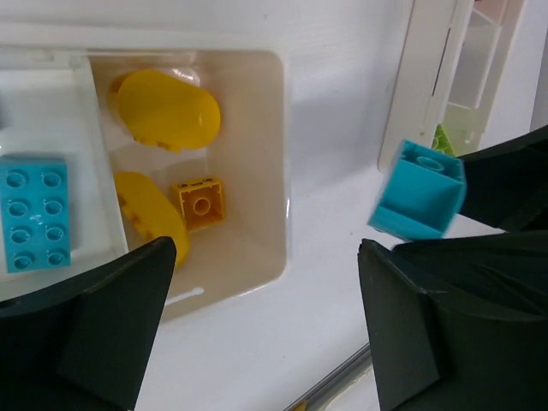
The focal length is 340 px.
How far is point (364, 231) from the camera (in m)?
0.396
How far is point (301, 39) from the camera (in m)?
0.274
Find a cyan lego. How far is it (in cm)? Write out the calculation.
Position in the image: (32, 183)
Opposite edges: (32, 159), (37, 269)
Apparent size = √((37 − 32)² + (269 − 159)²) = 110 px
Actual size ≈ 6.3 cm
Distance = focal length × actual size ÷ apparent size = 340 × 6.3 ÷ 110 = 19.5 cm
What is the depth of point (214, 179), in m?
0.249
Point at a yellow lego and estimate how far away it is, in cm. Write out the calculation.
Position in the image: (145, 205)
Opposite edges: (117, 173), (186, 254)
Apparent size = √((186 − 117)² + (254 − 173)²) = 106 px
Actual size ≈ 6.8 cm
Distance = focal length × actual size ÷ apparent size = 340 × 6.8 ÷ 106 = 21.8 cm
